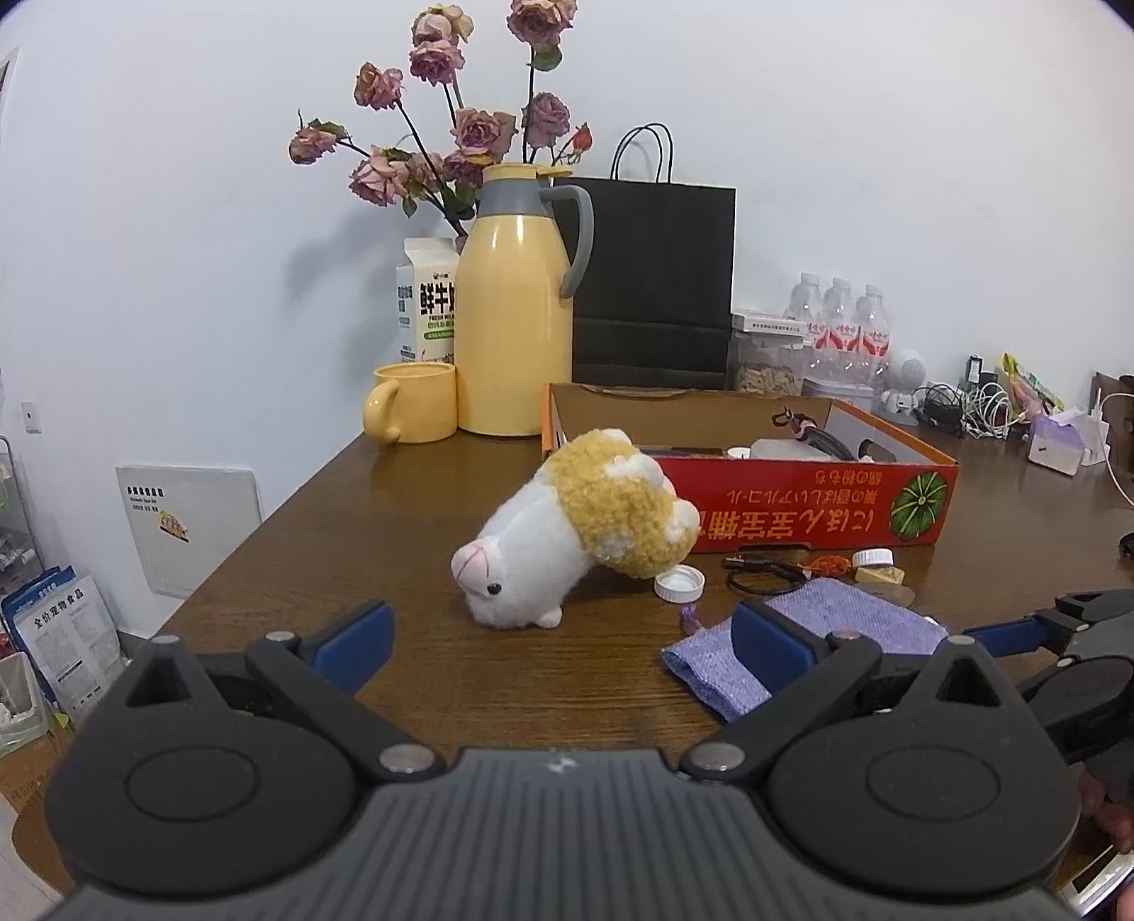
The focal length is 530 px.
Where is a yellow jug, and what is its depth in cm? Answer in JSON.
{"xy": [517, 283], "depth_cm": 53.9}
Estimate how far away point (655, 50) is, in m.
0.637
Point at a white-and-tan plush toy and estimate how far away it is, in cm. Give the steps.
Location: (600, 500)
Edge pixels: (481, 622), (661, 469)
Span in pixels = sqrt((661 - 481)^2 + (622 - 469)^2) = 236 px
Actual span ≈ 11.7 cm
Distance from the camera = focal length * actual span / span in pixels = 530 * 11.7 / 236 = 26.3 cm
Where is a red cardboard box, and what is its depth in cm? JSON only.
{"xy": [816, 503], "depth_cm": 33.7}
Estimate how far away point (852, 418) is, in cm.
50.1
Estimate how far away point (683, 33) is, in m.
0.622
